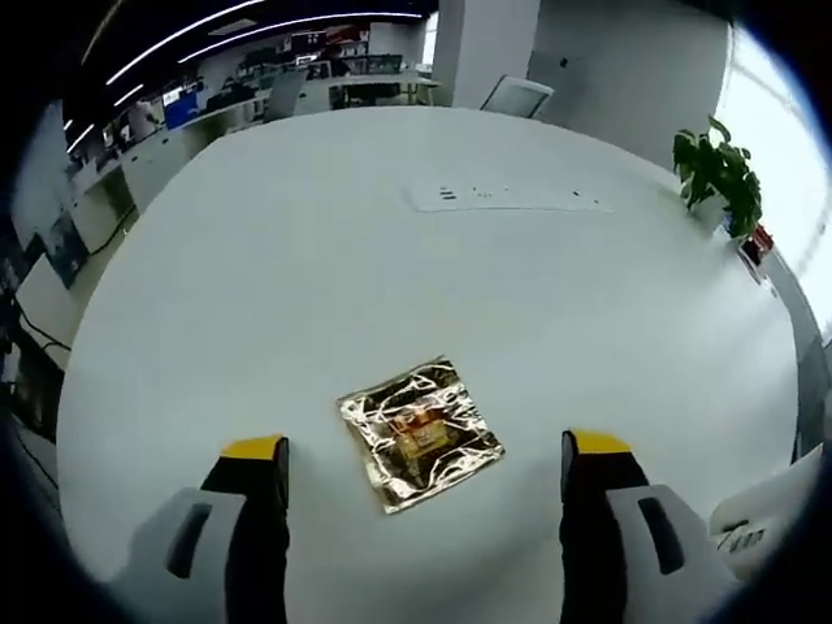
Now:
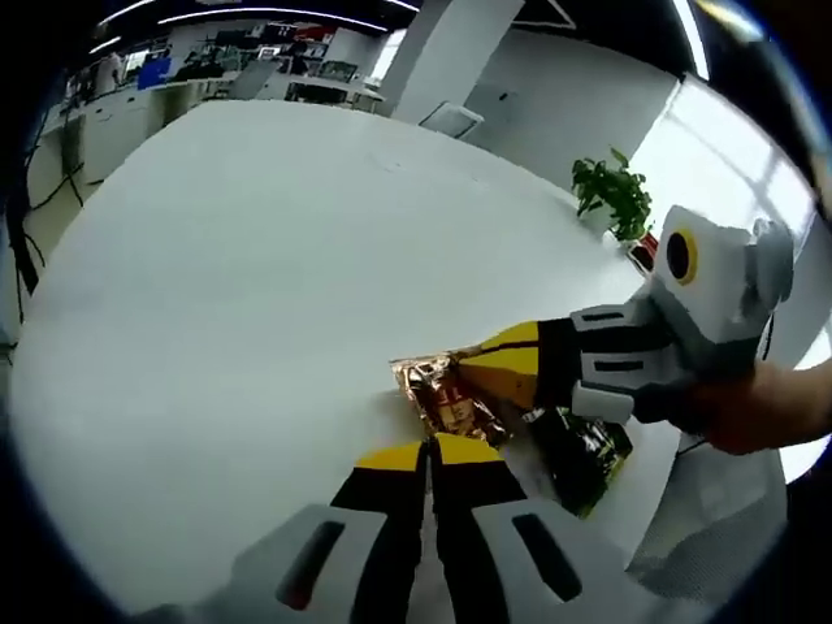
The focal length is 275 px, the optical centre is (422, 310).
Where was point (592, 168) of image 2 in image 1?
[695, 144]
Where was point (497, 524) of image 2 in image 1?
on the gripper
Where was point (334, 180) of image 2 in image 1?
[312, 276]
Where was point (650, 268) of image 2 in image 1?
[758, 265]
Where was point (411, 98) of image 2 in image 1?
[470, 79]
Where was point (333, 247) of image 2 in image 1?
hidden
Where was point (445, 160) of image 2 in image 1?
[518, 161]
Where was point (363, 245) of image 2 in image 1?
[330, 480]
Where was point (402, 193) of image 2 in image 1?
[437, 274]
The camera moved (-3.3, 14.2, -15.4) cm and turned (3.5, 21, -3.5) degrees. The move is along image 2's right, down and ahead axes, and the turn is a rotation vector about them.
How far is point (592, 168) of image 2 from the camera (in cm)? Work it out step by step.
Match in image 1: (695, 144)
Lens distortion: too large to triangulate
Estimated depth ~ 79.9 cm
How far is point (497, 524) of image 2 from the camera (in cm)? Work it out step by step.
Match in image 1: it moves with the camera, so can't triangulate
Estimated depth ~ 4.8 cm
